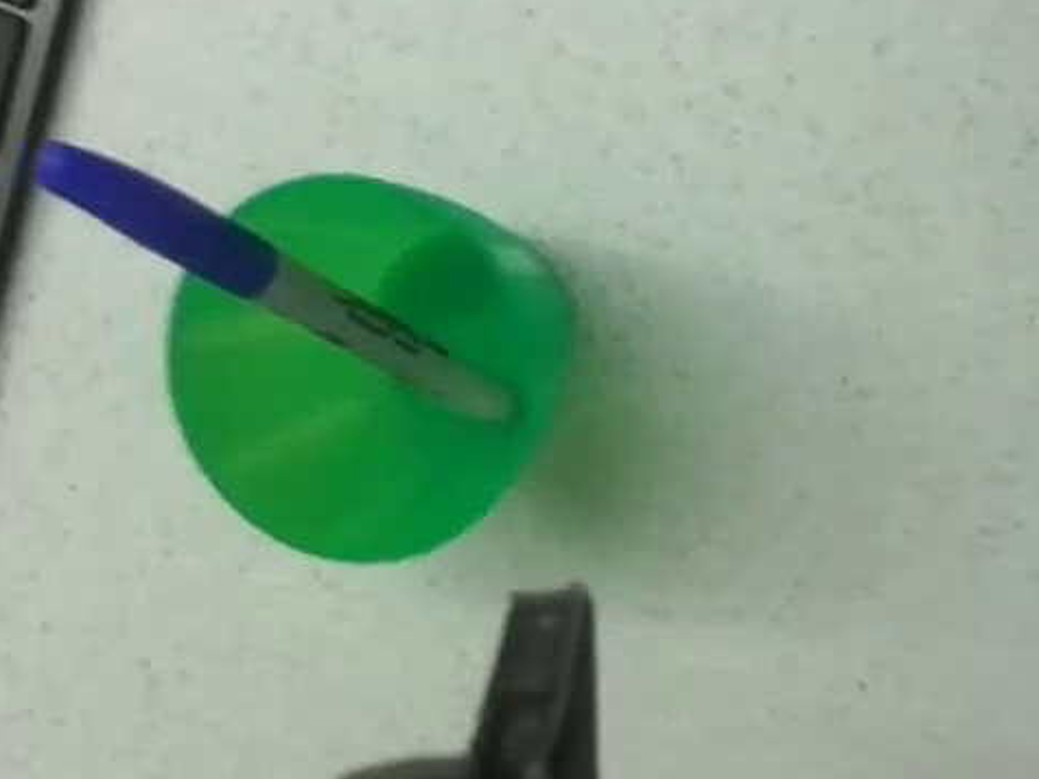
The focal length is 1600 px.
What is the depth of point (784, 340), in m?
0.384
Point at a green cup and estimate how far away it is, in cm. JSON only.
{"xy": [348, 464], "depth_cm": 33.3}
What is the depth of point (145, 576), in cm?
42.8
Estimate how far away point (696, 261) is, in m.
0.384
